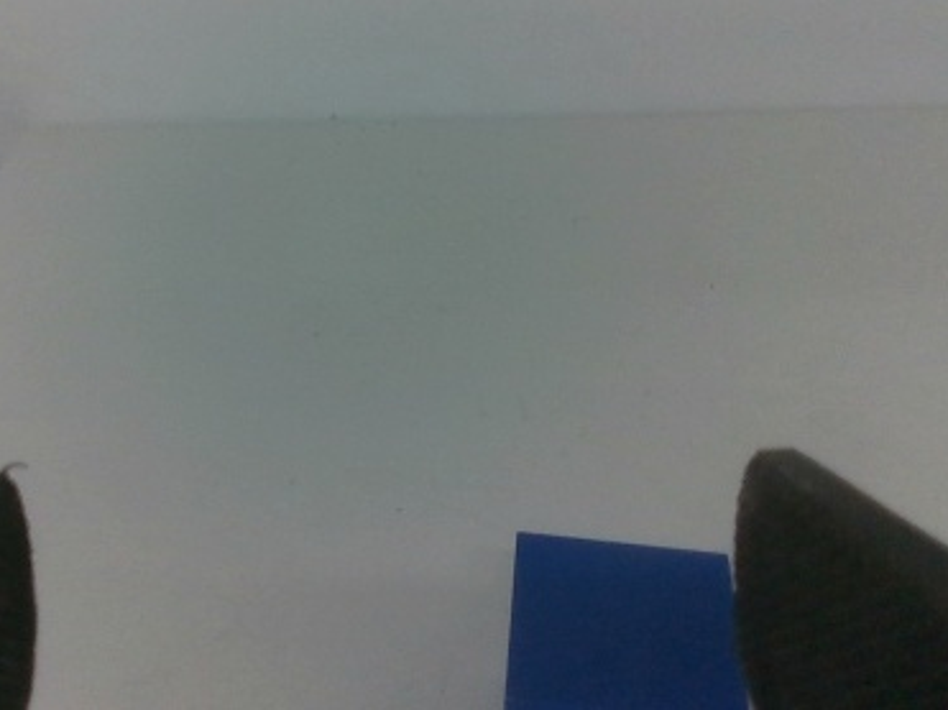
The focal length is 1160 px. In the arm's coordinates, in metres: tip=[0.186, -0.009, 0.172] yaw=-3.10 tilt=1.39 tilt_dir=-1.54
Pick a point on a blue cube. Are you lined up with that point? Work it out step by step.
Blue cube: pixel (624, 621)
Where the gripper would land if lowered straight down: below the picture
Gap right in the picture ≈ 0.062 m
Gap up in the picture ≈ 0.097 m
Picture right, in the arm's axes = (cos(yaw), sin(yaw)) = (cos(-3.10), sin(-3.10)) = (-0.999, -0.042)
Picture up, in the arm's axes = (-sin(yaw), cos(yaw)) = (0.042, -0.999)
Move = gap right × picture right + gap up × picture up = 0.062 × (-0.999, -0.042) + 0.097 × (0.042, -0.999) = (-0.058, -0.100) m
Target = tip + move = (0.186, -0.009) + (-0.058, -0.100) = (0.128, -0.109) m
Distance to move = √((-0.058)² + (-0.100)²) = 0.116 m
Lined up (within 0.02 m)? 0.116 ≥ 0.02, so no
